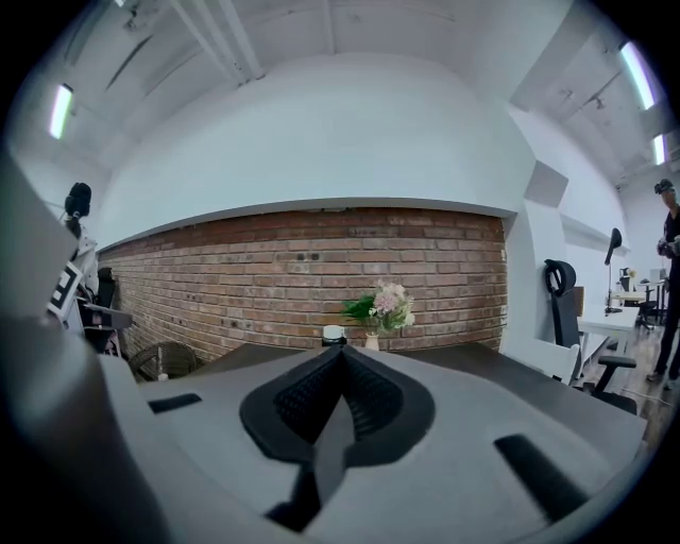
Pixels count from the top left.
In this picture, how far from the camera is pixel 491,267? Report lengths in inches. Answer: Approximately 27 inches
In this picture, how far from the camera is pixel 435,238? Report lengths in inches. Answer: Approximately 28 inches
In this picture, how far from the camera is pixel 398,164? Report lengths in inches. Answer: Approximately 24 inches
In this picture, how far from the camera is pixel 213,179? Report lengths in inches. Answer: Approximately 27 inches
In this picture, how far from the camera is pixel 438,213? Report lengths in inches. Answer: Approximately 28 inches
In this picture, how far from the camera is pixel 397,137? Report lengths in inches. Answer: Approximately 25 inches
Distance of pixel 323,169 from camera < 50 inches? Reply YES or NO. Answer: YES
Not the pixel distance, the real one: how far is pixel 323,169 from pixel 491,267? Report lengths in inches. Answer: Approximately 39 inches
